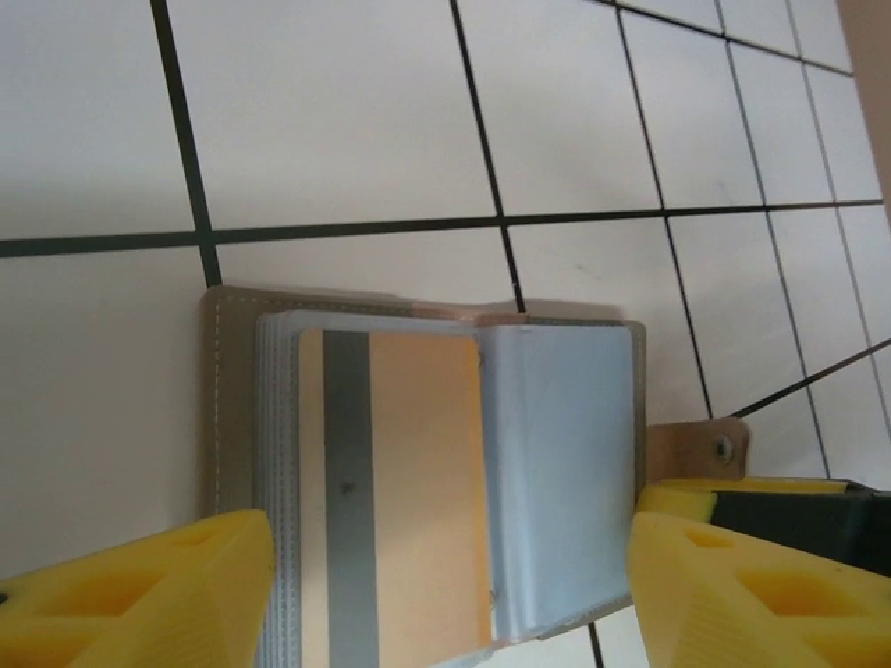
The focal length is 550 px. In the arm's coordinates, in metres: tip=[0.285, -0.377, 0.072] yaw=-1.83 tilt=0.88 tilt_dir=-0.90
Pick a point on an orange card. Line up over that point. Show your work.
Orange card: at (418, 487)
Going straight down, the gripper lands at: (337, 513)
Offset right in the picture ≈ 0.022 m
Offset up in the picture ≈ 0.006 m
Picture right, in the arm's axes = (cos(yaw), sin(yaw)) = (cos(-1.83), sin(-1.83)) = (-0.256, -0.967)
Picture up, in the arm's axes = (-sin(yaw), cos(yaw)) = (0.967, -0.256)
Move = offset right × picture right + offset up × picture up = 0.022 × (-0.256, -0.967) + 0.006 × (0.967, -0.256) = (0.000, -0.023) m
New position = tip + move = (0.285, -0.377) + (0.000, -0.023) = (0.285, -0.400) m
Length of the move = √(0.000² + (-0.023)²) = 0.023 m
Lined up to begin with (within 0.02 m)? 0.023 ≥ 0.02, so no
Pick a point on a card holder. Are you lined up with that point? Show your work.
Card holder: at (564, 447)
Going straight down, the gripper lands at: (337, 513)
Offset right in the picture ≈ 0.081 m
Offset up in the picture ≈ 0.016 m
Picture right, in the arm's axes = (cos(yaw), sin(yaw)) = (cos(-1.83), sin(-1.83)) = (-0.256, -0.967)
Picture up, in the arm's axes = (-sin(yaw), cos(yaw)) = (0.967, -0.256)
Move = offset right × picture right + offset up × picture up = 0.081 × (-0.256, -0.967) + 0.016 × (0.967, -0.256) = (-0.005, -0.082) m
New position = tip + move = (0.285, -0.377) + (-0.005, -0.082) = (0.280, -0.459) m
Length of the move = √((-0.005)² + (-0.082)²) = 0.082 m
Lined up (within 0.02 m)? 0.082 ≥ 0.02, so no
